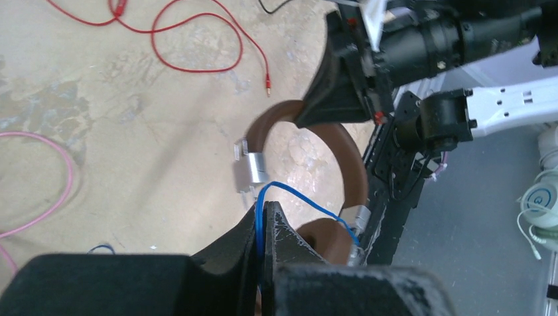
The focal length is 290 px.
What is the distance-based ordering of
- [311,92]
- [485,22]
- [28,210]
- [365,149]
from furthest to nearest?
[365,149] > [28,210] > [311,92] > [485,22]

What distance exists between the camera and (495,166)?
2.040 feet

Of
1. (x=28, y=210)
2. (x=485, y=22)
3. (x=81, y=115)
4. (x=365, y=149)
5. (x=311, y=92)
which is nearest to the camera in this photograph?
(x=485, y=22)

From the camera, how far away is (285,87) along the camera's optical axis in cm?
49.2

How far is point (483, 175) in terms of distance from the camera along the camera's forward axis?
0.604 m

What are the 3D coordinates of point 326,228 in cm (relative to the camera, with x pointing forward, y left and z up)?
(25.0, -4.2, -6.2)

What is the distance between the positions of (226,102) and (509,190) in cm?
64.1

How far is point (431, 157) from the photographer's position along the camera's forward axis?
55.4 cm

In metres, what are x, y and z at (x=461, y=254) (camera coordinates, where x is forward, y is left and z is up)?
(0.542, -0.355, -0.188)

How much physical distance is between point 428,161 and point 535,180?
29.1cm

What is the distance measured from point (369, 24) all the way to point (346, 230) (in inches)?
6.42

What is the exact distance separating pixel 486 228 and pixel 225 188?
1.770 ft

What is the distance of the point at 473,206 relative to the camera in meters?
0.577

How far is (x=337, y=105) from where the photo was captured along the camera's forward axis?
0.278m

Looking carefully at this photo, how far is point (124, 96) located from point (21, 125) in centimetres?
12.1

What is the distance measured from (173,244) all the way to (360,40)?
33.9 centimetres

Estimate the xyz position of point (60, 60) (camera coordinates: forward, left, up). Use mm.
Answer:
(384, 293, 130)

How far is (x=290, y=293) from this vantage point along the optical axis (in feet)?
0.102

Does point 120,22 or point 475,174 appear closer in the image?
point 120,22

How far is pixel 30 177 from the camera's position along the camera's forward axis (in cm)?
34.9

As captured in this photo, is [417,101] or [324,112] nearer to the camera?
[324,112]

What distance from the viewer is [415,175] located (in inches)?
21.19

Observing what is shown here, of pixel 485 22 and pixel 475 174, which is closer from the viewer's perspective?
pixel 485 22
